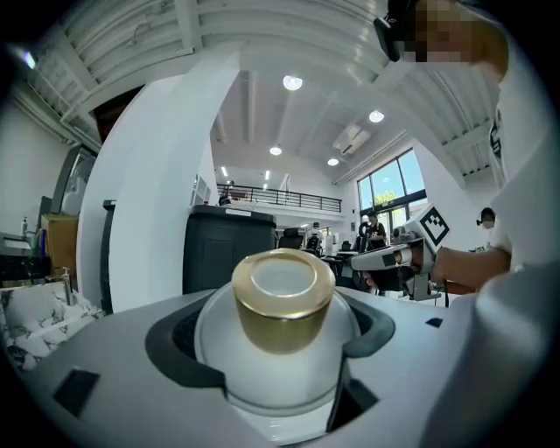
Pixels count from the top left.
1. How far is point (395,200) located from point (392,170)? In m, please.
approx. 1.28 metres
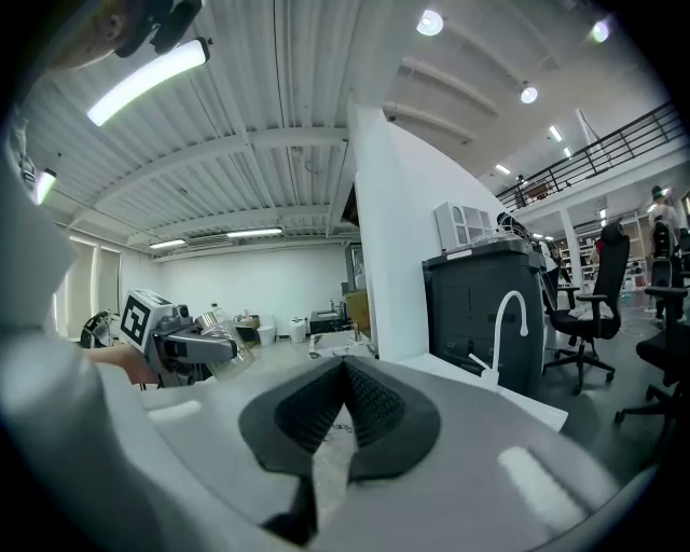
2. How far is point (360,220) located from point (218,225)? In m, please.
approx. 2.69 metres
